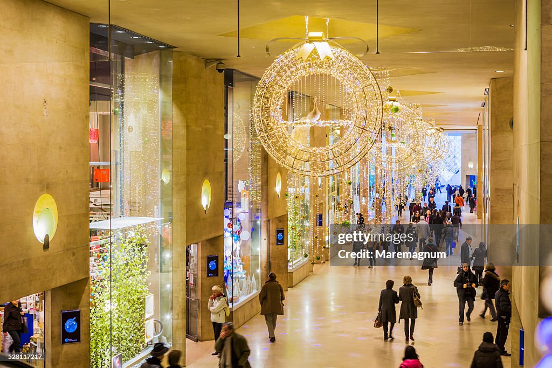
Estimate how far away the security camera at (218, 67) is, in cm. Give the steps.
Edges: (205, 61), (225, 68)
True size ≈ 36.4 cm
Size in pixels = √((225 − 205)² + (68 − 61)²) = 21 px
Focal length ≈ 620 px
Distance = focal length × true size / size in pixels = 620 × 36.4 / 21 = 1074.7 cm
